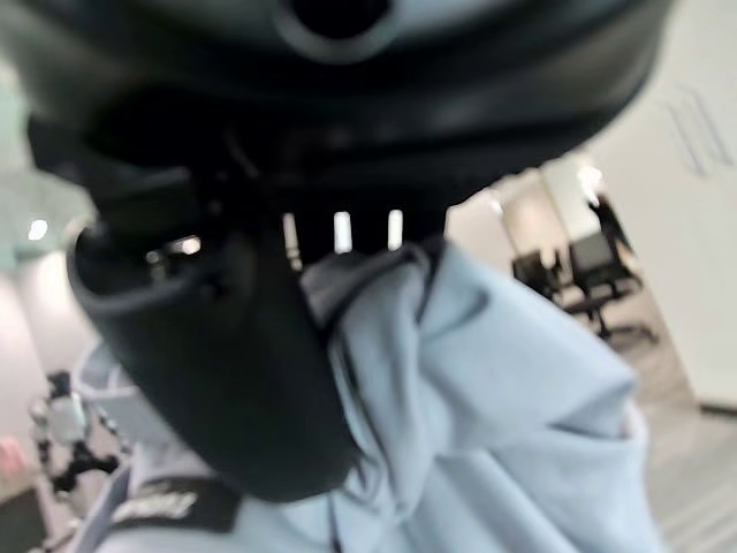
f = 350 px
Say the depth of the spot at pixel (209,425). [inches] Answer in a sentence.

In camera coordinates, the spot at pixel (209,425) has a depth of 3.0 in.

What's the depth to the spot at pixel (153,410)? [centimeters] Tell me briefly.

The spot at pixel (153,410) sits 7.3 cm from the camera.

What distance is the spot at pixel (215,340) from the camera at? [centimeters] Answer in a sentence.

Relative to the camera, the spot at pixel (215,340) sits at a depth of 6.6 cm.

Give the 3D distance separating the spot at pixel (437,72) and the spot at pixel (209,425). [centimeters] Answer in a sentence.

A straight line from the spot at pixel (437,72) to the spot at pixel (209,425) would be 8.0 cm long.

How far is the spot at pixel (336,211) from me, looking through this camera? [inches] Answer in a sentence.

The z-distance from the camera to the spot at pixel (336,211) is 2.9 in.

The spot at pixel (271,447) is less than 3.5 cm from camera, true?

no

